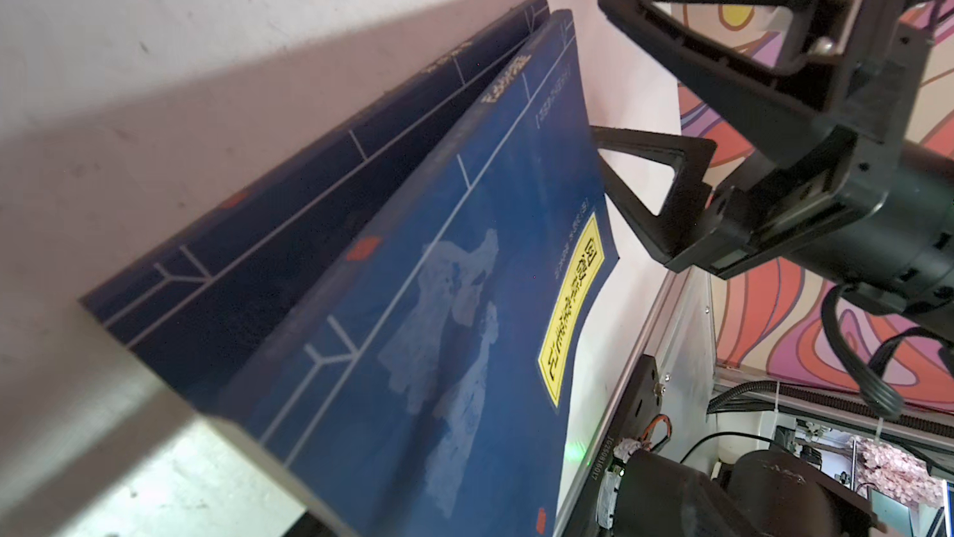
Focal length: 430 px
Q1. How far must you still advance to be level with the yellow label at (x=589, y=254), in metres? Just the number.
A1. 0.127

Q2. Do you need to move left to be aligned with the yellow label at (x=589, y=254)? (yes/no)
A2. No.

